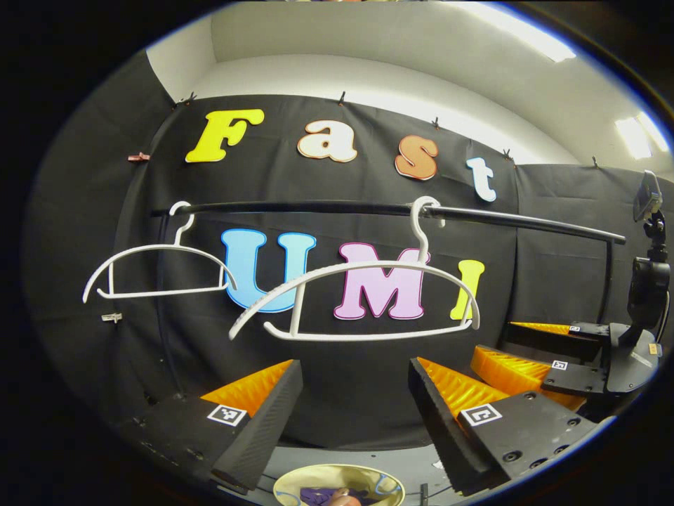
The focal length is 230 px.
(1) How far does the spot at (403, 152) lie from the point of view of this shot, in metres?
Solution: Depth: 0.858 meters.
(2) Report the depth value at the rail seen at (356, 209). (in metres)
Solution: Close to 0.276 meters.
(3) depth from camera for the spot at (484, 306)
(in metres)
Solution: Roughly 0.827 meters.
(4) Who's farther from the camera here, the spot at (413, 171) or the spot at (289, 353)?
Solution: The spot at (413, 171) is the farther one.
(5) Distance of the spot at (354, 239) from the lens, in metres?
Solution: About 0.778 meters from the camera.
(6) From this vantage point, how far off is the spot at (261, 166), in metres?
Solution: It's roughly 0.764 meters from the lens.
